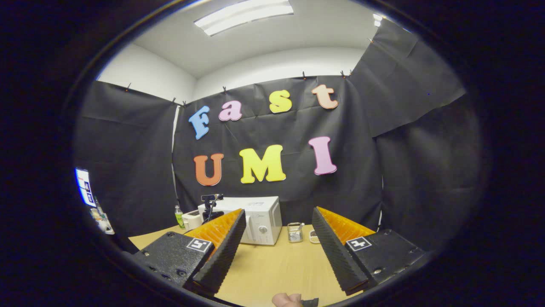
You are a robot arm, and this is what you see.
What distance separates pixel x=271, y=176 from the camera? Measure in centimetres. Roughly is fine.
101 cm
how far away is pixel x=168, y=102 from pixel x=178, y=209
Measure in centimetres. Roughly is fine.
127 cm
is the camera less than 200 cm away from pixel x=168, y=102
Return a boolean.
True
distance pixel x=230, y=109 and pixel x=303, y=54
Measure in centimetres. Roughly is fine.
166 cm
